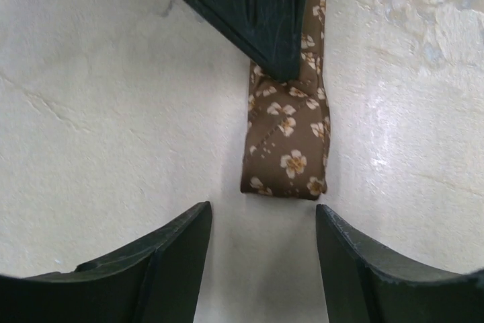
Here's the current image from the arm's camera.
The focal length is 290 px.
Is the fabric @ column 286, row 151 right of the gripper or left of it?
Answer: right
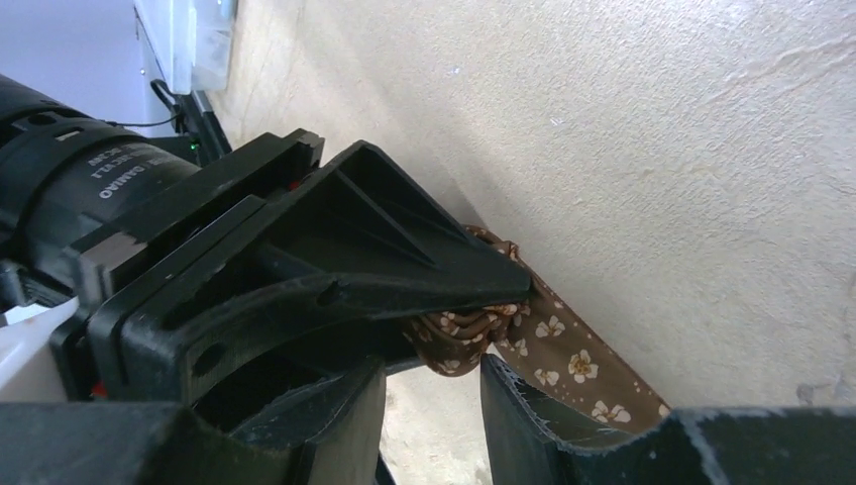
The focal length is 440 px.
Is the fabric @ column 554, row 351 right of the gripper or left of it?
Answer: right
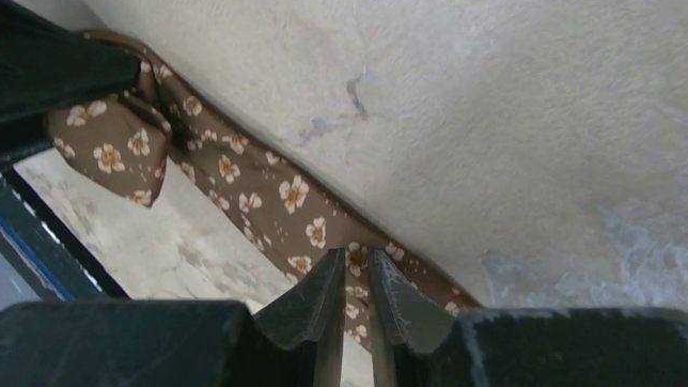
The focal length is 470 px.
Is the fabric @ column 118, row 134 right of the gripper or left of it?
Answer: left
